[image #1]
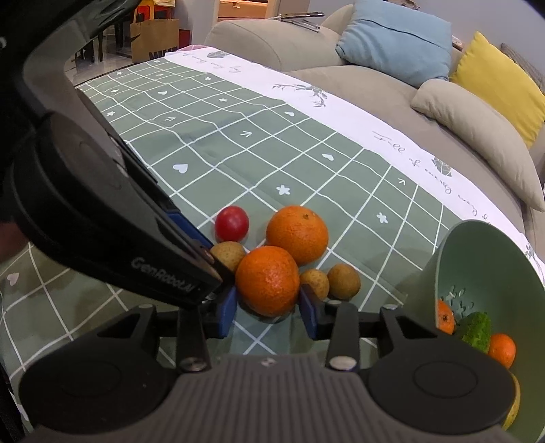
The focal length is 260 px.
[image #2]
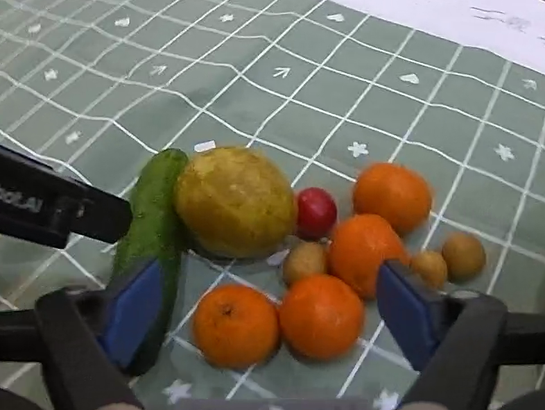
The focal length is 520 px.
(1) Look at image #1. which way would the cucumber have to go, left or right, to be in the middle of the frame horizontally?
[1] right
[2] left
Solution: 2
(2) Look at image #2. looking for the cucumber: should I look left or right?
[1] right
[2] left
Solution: 2
